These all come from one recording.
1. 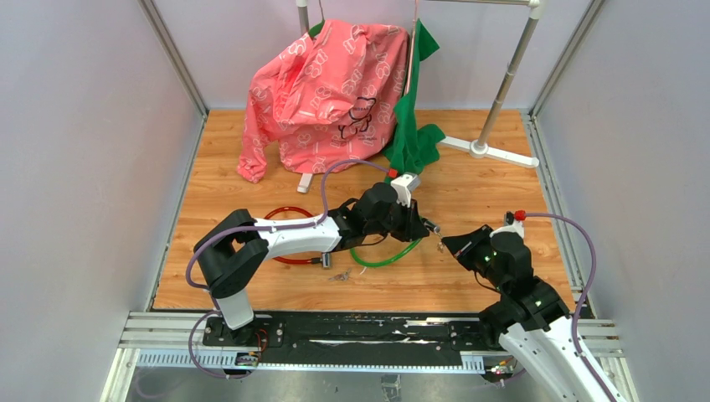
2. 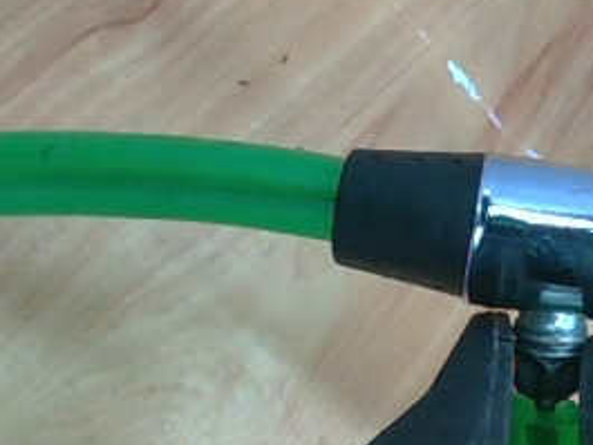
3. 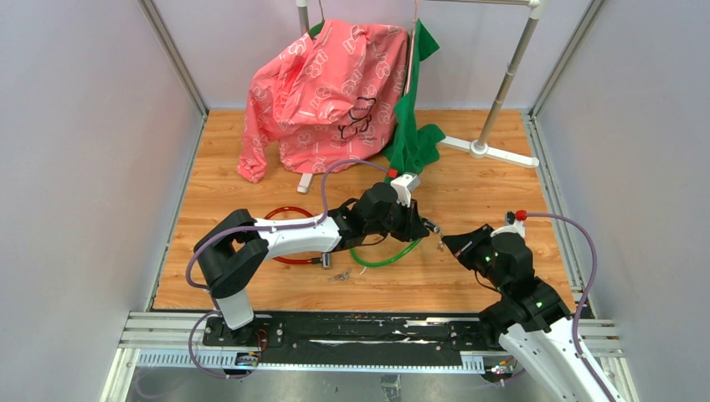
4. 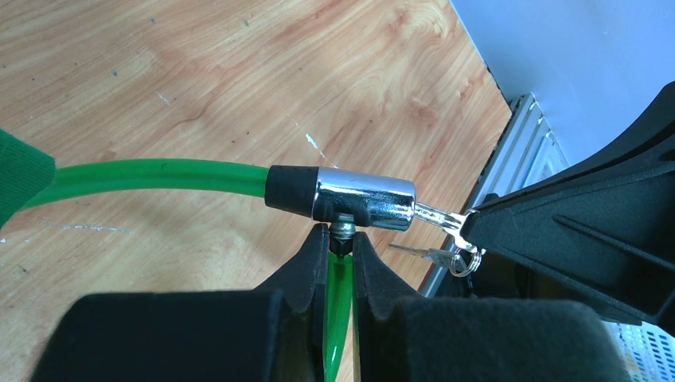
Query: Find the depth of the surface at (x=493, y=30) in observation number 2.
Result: approximately 0.291 metres
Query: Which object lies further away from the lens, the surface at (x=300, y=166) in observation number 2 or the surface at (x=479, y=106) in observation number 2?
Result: the surface at (x=479, y=106) in observation number 2
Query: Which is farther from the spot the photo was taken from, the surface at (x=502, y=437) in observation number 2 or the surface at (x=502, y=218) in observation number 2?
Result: the surface at (x=502, y=218) in observation number 2
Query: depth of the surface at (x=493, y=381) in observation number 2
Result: approximately 0.114 metres
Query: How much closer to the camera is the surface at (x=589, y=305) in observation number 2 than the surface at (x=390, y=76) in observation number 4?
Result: 0.224 metres
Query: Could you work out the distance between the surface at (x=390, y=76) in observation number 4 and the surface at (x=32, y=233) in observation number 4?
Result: approximately 0.308 metres
